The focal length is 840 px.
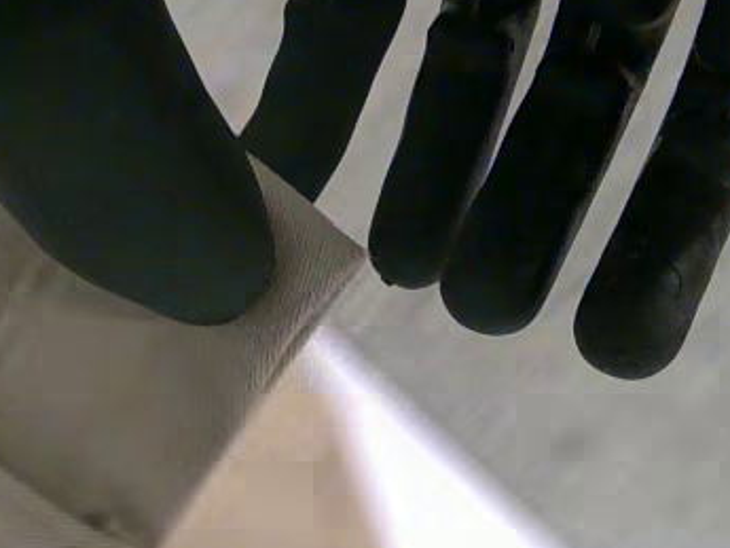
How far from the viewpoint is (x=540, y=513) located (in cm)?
63.6

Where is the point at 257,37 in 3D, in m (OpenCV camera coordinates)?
(-0.094, -0.205, 0.747)

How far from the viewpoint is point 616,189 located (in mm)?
625

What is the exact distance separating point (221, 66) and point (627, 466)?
483 mm

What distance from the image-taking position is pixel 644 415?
609 mm

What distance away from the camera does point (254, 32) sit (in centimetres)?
74.8

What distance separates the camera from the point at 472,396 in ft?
2.166

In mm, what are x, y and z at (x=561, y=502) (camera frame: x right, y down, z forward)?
(152, 177, 630)

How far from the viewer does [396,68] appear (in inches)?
27.38

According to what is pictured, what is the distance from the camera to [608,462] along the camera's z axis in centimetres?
61.8

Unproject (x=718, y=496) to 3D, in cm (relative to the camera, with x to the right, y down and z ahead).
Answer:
(25.6, 16.1, 58.7)

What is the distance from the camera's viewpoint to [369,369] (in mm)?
694

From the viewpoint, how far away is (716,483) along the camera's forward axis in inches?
23.14
